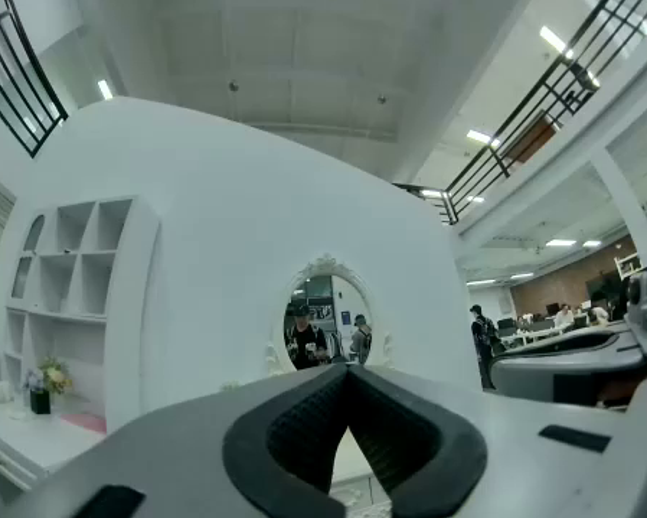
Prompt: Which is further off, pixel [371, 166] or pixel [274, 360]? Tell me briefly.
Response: Looks like pixel [371, 166].

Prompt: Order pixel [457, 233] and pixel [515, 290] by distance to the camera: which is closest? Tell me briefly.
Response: Pixel [457, 233].

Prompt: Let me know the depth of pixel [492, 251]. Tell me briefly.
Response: 3.63 m, roughly.

